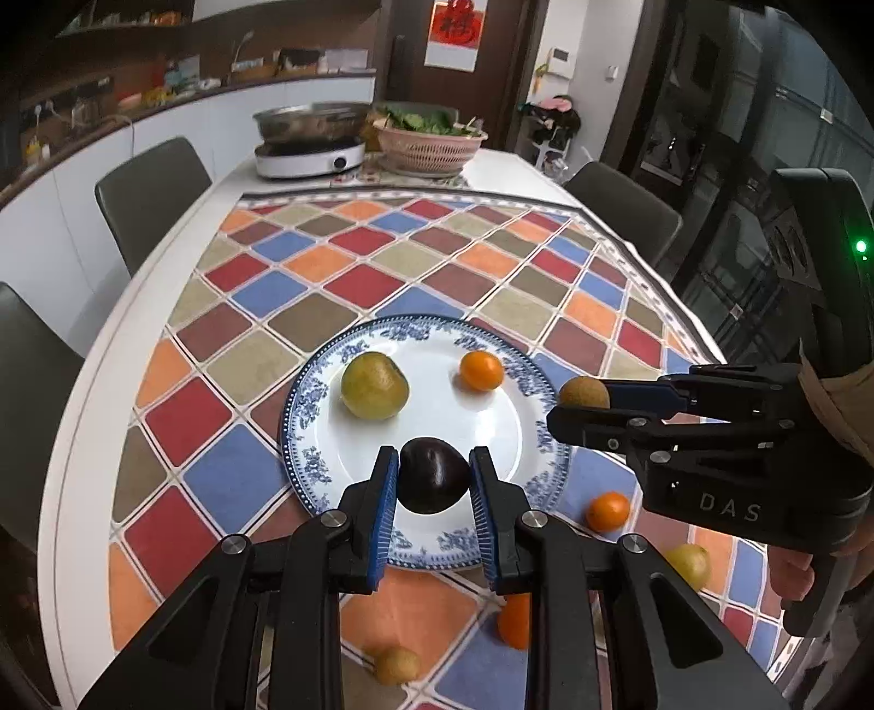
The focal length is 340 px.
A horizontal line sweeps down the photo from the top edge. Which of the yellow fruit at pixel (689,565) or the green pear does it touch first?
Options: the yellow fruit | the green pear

the green pear

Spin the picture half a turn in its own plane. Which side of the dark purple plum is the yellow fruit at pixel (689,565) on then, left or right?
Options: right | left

left

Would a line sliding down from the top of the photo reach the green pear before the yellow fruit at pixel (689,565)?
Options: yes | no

yes

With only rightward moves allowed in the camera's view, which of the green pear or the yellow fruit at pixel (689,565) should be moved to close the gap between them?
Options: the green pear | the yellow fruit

the green pear

